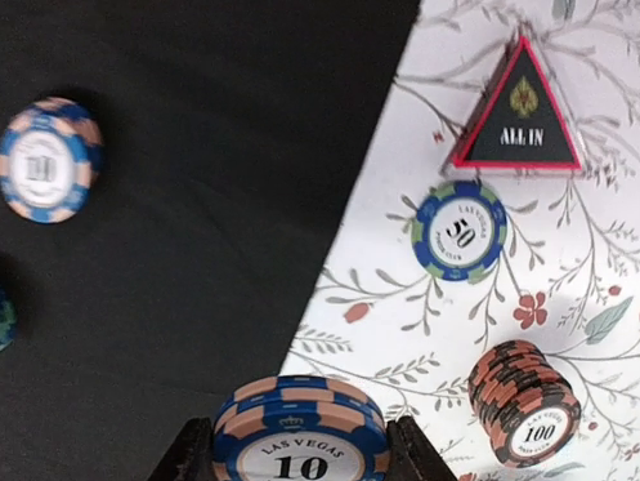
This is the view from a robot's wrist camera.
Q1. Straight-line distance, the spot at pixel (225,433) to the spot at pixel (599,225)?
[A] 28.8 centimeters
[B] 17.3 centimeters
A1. [B]

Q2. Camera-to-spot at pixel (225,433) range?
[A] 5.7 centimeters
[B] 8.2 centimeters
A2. [B]

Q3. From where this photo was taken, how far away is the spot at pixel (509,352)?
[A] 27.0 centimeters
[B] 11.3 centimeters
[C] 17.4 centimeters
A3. [C]

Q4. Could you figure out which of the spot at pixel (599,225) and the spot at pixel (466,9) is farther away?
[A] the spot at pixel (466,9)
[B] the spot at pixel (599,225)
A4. [B]

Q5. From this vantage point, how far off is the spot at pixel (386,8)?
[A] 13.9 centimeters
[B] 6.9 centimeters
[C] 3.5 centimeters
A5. [A]

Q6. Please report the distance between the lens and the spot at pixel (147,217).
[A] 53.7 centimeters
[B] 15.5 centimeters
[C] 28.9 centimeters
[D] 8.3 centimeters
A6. [B]

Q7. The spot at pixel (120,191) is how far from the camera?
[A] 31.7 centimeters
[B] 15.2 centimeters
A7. [B]

